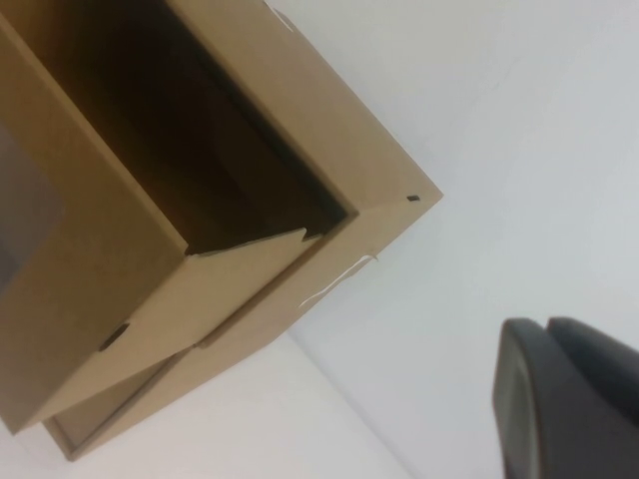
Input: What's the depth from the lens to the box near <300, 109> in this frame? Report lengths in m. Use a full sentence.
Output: The camera sees the box near <300, 109> at a depth of 0.409 meters.
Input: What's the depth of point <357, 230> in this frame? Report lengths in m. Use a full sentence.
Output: The camera sees point <357, 230> at a depth of 0.397 meters.
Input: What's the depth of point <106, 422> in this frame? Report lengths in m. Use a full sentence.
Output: The camera sees point <106, 422> at a depth of 0.470 meters.
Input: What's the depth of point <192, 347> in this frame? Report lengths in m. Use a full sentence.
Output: The camera sees point <192, 347> at a depth of 0.394 meters.
